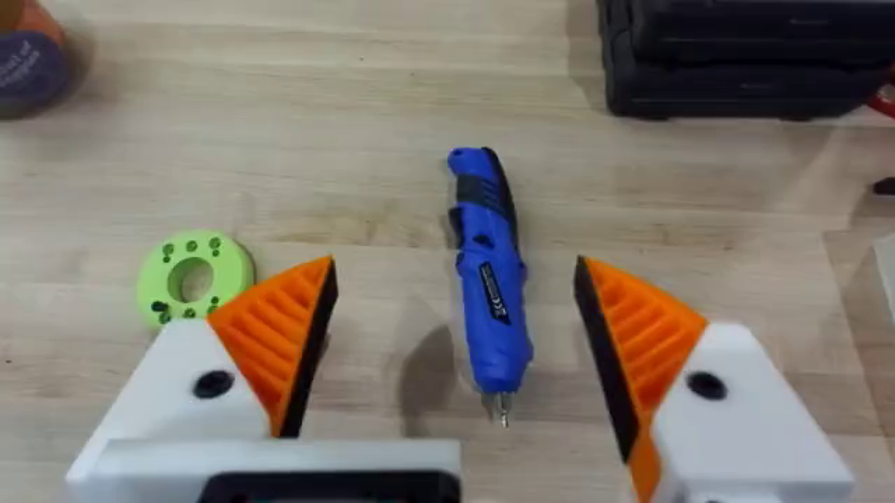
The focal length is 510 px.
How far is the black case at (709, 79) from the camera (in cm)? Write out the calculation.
Actual size ~ 22.5 cm
Edges: (603, 53), (843, 112)
Size in pixels = sqrt((843 - 603)**2 + (112 - 53)**2) = 247 px
Distance = focal length * actual size / size in pixels = 510 * 22.5 / 247 = 46.5 cm
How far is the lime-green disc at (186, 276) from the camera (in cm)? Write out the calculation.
Actual size ~ 8.9 cm
Edges: (139, 307), (237, 245)
Size in pixels = sqrt((237 - 139)**2 + (307 - 245)**2) = 116 px
Distance = focal length * actual size / size in pixels = 510 * 8.9 / 116 = 39.1 cm
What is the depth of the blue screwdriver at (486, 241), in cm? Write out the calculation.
Actual size ~ 21.3 cm
Edges: (474, 148), (510, 410)
Size in pixels = sqrt((510 - 474)**2 + (410 - 148)**2) = 264 px
Distance = focal length * actual size / size in pixels = 510 * 21.3 / 264 = 41.1 cm
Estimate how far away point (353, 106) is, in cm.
48.6
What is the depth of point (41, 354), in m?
0.414
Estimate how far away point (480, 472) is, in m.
0.386
